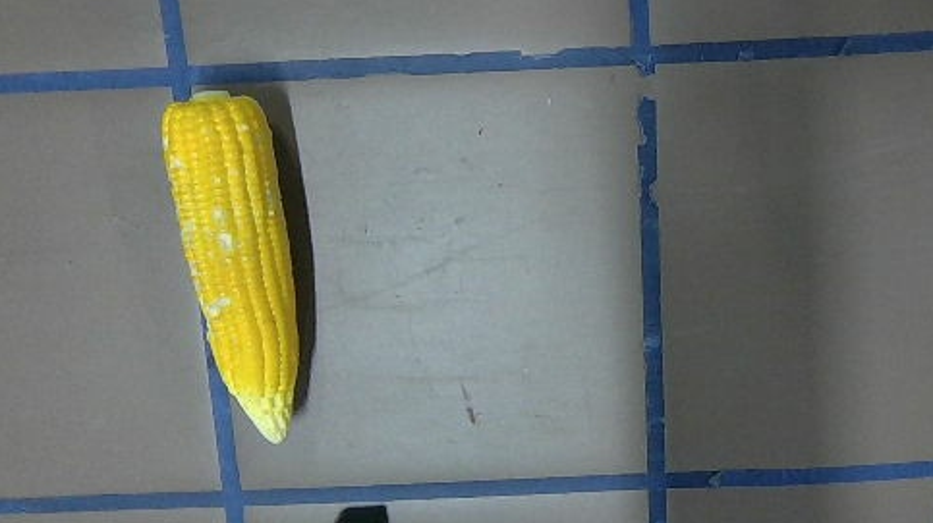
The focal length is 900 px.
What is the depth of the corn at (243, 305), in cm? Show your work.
Actual size ≈ 18.0 cm
Opposite edges: (208, 94), (266, 437)
Size in the image = √((266 − 208)² + (437 − 94)²) = 348 px
Distance = focal length × actual size / size in the image = 900 × 18.0 / 348 = 46.6 cm
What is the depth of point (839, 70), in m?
0.463
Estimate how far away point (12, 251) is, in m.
0.483
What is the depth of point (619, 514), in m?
0.513
